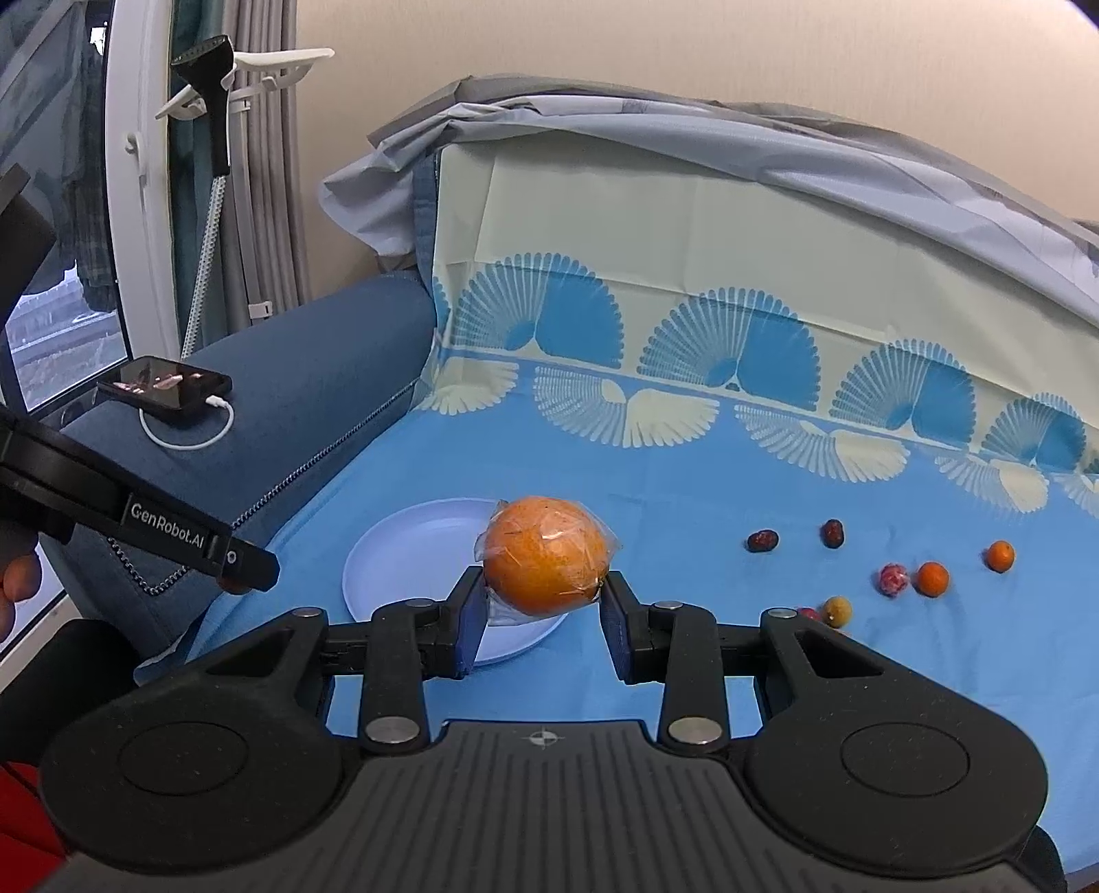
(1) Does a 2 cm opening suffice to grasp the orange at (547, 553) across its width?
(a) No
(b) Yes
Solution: a
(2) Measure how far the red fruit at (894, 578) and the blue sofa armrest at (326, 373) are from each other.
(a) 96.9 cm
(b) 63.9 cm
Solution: b
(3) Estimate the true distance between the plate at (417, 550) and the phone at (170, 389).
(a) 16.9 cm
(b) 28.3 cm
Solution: b
